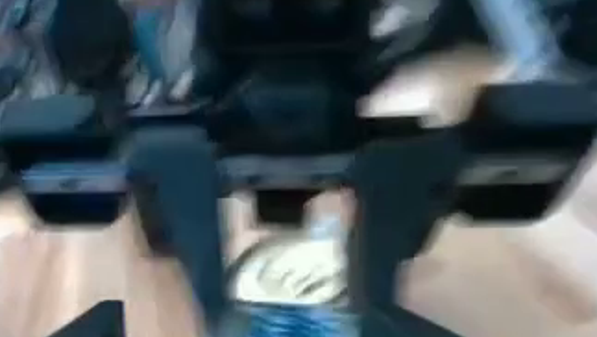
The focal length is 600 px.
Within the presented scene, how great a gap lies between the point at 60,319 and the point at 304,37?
0.916 feet

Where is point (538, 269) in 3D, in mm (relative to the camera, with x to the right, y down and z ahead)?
(126, 55, 341)

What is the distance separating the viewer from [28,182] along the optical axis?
0.609 ft

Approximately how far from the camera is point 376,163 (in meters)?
0.172

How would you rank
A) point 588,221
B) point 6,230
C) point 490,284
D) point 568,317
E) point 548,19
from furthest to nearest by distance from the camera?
point 548,19 > point 6,230 > point 588,221 > point 490,284 > point 568,317

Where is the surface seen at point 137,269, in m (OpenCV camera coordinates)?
(-0.114, 0.071, 0.408)

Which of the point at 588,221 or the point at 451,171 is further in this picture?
the point at 588,221

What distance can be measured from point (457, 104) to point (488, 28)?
13.5 cm

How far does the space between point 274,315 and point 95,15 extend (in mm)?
466

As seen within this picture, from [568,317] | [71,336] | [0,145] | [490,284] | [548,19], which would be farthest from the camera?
[548,19]

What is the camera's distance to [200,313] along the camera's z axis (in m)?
0.155

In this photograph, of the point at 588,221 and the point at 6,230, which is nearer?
the point at 588,221

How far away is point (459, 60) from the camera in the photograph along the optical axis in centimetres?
63.0

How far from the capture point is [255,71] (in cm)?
18.7

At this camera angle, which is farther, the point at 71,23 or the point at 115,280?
the point at 71,23

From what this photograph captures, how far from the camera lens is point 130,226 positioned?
45.9cm

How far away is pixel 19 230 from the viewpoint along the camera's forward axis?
1.614 feet

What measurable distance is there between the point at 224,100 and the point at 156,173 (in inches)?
1.38

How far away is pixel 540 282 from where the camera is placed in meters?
0.332

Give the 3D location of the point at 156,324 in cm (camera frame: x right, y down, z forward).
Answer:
(-8.7, 9.5, 35.0)

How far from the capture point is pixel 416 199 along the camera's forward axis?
6.79 inches

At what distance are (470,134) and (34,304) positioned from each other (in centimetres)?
32.4

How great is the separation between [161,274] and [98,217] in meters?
0.194
